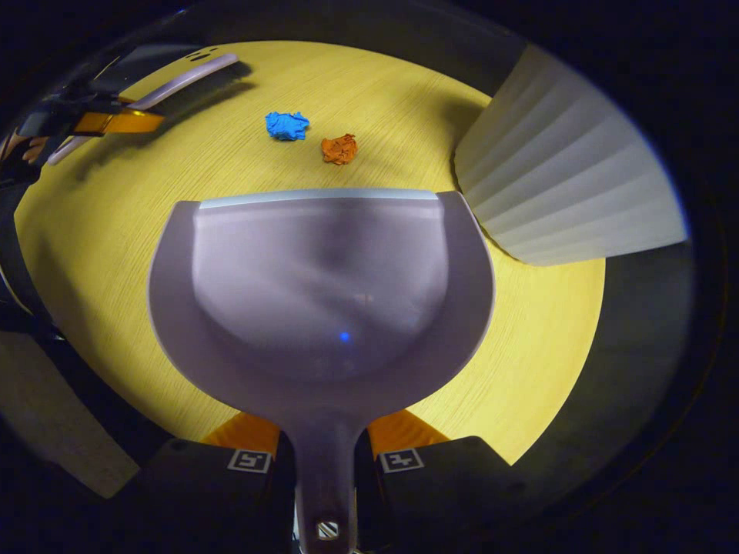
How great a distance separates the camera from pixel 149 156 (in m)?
0.17

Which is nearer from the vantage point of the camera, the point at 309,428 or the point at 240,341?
the point at 309,428

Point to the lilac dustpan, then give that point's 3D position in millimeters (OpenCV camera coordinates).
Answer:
(322,285), at (-30, 6, 156)

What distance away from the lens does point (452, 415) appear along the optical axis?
0.640ft

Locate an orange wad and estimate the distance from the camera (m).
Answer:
(340, 148), 0.198 m

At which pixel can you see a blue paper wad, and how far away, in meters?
(286, 125), 0.189 meters

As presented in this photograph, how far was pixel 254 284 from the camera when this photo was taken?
147 mm

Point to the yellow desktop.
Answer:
(82, 253)

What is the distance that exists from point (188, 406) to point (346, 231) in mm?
218

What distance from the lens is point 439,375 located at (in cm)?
11.7

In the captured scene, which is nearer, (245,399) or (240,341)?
(245,399)

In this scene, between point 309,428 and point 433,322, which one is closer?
point 309,428

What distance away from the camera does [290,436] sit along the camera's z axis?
81 millimetres

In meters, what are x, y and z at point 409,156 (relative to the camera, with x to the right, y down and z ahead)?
(0.048, -0.143, 0.231)

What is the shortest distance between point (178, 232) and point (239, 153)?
0.416ft

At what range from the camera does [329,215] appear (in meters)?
0.16

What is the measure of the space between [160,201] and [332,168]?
0.582 feet

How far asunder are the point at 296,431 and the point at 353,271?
0.372 feet

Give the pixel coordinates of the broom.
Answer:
[197,75]

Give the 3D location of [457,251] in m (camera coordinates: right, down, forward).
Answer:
(0.062, -0.020, 0.165)

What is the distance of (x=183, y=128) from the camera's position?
18.2 centimetres

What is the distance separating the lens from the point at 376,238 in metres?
0.17
